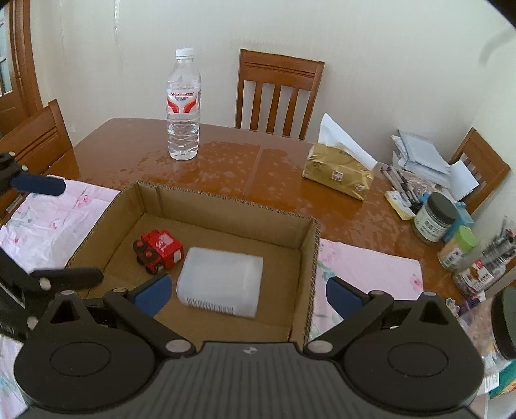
In a left-right mirrored copy of the photo, which side of the gold tissue pack is the red toy train on, right or left? Return JSON. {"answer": "right"}
A rangefinder aimed at the gold tissue pack accidentally measured the red toy train instead. Is the resulting reading for the gold tissue pack too high or too low? Return JSON. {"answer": "too low"}
Would turning the camera right reduce the error in centring the red toy train? Return JSON. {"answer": "no"}
If a cord tied at the lens exactly reached the gold tissue pack, would it be too short for the red toy train? Return JSON. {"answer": "no"}
From the middle of the image, which direction, left or right, should a sideways sweep go so that it meets the gold tissue pack on its way to the border? Return JSON. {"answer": "right"}
